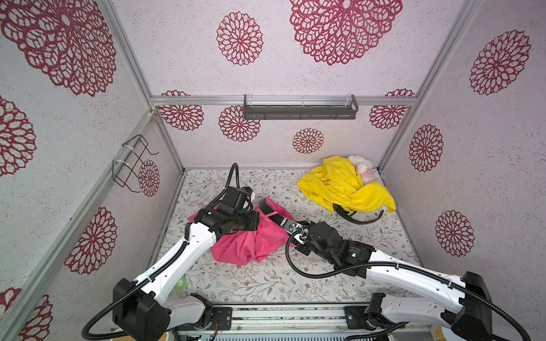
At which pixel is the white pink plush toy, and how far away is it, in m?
(363, 166), 1.025 m
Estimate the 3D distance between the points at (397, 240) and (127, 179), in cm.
112.8
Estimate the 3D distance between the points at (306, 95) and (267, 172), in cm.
45.8
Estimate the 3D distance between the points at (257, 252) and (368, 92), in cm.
84.0
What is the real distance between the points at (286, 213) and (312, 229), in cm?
40.1
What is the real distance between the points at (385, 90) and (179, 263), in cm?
102.9
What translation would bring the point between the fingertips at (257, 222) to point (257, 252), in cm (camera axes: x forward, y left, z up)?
3.4, 0.1, -12.1
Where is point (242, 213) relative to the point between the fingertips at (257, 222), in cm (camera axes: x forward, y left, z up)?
-12.5, 3.8, 4.9
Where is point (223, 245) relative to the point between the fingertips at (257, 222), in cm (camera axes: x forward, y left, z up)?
5.8, 14.1, -10.2
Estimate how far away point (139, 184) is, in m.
0.902
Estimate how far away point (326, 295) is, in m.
0.808
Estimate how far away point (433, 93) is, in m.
0.891
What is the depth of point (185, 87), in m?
0.912
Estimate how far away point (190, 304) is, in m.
0.592
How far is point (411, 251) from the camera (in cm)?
91.9
